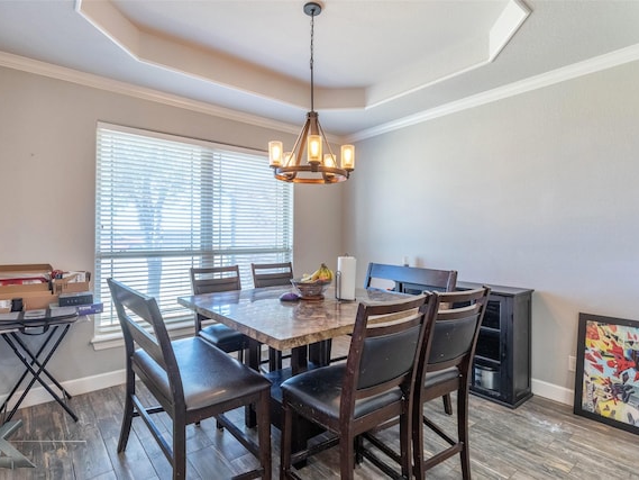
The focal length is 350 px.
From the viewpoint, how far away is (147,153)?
127 inches

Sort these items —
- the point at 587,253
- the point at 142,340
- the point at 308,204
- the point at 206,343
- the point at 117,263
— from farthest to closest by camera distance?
the point at 308,204 → the point at 117,263 → the point at 587,253 → the point at 206,343 → the point at 142,340

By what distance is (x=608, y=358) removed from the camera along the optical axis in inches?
95.4

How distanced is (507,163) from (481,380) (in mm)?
1861

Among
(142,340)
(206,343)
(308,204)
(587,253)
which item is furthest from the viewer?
(308,204)

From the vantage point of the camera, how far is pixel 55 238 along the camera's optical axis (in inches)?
110

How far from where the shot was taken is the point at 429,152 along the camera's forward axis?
12.1ft

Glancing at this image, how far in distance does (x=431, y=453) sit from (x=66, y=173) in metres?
3.30

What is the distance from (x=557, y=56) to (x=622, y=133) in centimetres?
71

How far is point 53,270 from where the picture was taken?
2.76m

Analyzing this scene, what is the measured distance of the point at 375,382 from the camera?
1.45 metres

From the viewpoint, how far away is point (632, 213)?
2408 mm

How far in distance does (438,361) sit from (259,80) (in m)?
2.82

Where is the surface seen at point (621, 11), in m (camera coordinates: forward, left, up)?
(2.02, -1.76, 1.33)

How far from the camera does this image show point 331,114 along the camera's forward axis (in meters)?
3.73

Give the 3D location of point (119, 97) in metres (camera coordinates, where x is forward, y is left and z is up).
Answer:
(3.07, 1.71, 1.22)

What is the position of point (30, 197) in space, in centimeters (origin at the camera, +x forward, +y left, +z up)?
(270, 216, 32)

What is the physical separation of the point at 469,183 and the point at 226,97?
243cm

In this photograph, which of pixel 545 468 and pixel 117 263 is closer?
pixel 545 468

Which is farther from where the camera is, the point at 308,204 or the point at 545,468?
the point at 308,204

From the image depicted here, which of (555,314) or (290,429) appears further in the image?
(555,314)

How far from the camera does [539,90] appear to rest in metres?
2.85

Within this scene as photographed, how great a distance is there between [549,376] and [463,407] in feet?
4.91
